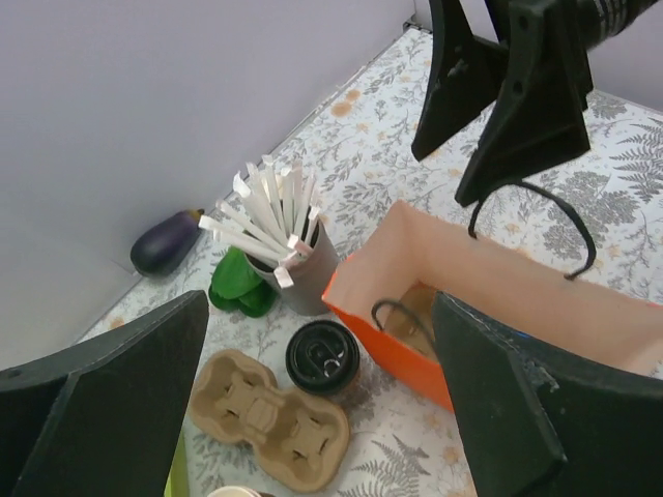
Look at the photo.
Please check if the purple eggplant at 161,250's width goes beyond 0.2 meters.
No.
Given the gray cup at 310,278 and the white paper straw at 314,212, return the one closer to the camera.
The white paper straw.
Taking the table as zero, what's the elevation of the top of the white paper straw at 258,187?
0.194 meters.
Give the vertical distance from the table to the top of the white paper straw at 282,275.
0.189 meters.
